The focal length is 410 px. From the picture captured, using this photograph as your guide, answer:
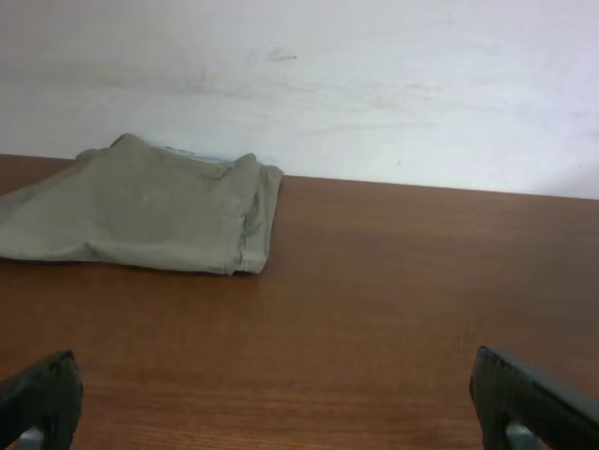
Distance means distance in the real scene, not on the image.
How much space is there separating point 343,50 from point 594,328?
1.451 ft

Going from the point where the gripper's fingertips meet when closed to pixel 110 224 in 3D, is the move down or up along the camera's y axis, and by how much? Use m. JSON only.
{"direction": "up", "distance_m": 0.035}

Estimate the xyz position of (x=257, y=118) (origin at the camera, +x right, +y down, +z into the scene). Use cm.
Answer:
(-6.5, -16.4, 62.2)

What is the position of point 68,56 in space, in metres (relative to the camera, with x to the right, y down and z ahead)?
(-0.346, -0.251, 0.585)

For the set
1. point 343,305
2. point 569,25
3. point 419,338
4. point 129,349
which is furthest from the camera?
point 569,25

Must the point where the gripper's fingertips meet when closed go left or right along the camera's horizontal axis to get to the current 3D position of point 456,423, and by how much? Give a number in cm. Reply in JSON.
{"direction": "right", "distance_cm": 11.6}

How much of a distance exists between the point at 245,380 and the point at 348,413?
0.080 m

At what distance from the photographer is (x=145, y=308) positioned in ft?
1.199

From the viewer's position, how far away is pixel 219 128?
2.072ft

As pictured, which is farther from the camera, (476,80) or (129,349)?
(476,80)

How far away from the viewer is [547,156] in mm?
635

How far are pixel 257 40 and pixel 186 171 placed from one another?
21.1 centimetres

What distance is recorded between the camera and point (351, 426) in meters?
0.279

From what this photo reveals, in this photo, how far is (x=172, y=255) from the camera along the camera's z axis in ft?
1.341

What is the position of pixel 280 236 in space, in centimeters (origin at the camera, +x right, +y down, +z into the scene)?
(-2.4, 1.4, 49.2)

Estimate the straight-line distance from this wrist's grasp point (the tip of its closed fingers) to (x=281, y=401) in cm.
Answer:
21.8

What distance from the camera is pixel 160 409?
0.278 m

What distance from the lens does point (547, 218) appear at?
589mm

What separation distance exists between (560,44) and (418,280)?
39.8 centimetres

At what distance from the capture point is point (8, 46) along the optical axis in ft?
1.904

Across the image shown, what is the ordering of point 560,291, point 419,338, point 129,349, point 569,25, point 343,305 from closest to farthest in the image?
point 129,349, point 419,338, point 343,305, point 560,291, point 569,25

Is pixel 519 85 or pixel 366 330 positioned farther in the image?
pixel 519 85

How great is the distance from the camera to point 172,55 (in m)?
0.580

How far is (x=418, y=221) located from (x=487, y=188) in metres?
0.186

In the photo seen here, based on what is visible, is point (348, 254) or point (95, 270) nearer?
point (95, 270)

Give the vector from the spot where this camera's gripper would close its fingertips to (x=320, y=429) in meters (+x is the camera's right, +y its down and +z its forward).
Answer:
(0.019, 0.105, 0.181)

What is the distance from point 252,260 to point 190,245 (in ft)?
0.227
